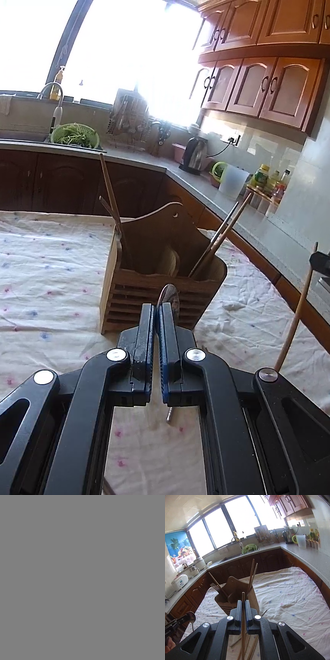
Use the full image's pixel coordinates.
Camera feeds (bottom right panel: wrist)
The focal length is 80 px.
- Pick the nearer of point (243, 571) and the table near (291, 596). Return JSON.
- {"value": "table near (291, 596)"}
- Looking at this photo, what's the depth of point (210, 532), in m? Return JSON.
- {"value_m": 1.730}
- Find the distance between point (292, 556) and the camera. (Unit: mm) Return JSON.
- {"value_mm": 725}
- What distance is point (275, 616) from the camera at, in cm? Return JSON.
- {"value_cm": 27.6}
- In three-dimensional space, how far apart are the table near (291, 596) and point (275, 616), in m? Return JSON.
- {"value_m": 0.130}
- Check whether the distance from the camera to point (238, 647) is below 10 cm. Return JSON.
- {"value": false}
